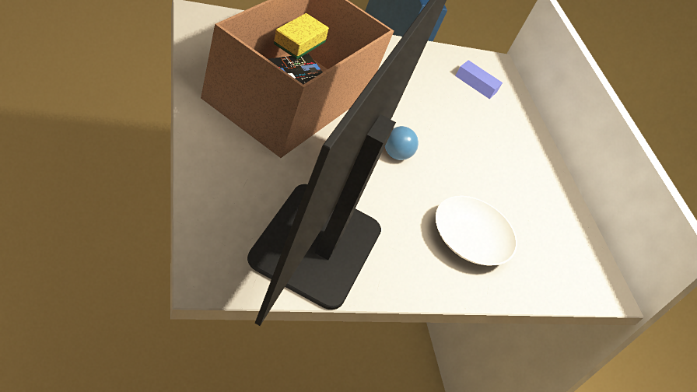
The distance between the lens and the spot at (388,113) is 1.12 metres.
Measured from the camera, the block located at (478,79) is 1.58 metres away.
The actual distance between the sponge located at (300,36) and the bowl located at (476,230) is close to 0.50 metres.
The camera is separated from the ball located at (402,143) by 1.29 metres.
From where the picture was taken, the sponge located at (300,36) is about 1.29 metres away.
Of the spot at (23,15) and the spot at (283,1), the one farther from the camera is the spot at (23,15).
